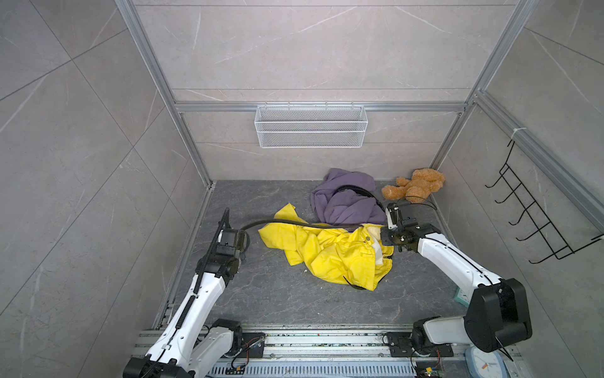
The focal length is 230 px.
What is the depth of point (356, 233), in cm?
90.8
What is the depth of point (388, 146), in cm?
110.0
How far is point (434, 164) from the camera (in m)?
1.16
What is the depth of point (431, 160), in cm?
117.8
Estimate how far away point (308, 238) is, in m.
0.94
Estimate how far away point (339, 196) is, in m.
1.10
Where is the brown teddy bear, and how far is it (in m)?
(423, 182), 1.109 m
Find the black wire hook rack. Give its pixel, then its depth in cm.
(509, 179), 78.6 cm
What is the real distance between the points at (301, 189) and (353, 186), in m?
0.27
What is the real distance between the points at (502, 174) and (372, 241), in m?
0.50
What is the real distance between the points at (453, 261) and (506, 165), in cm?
51.4
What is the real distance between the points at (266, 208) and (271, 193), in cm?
10.2
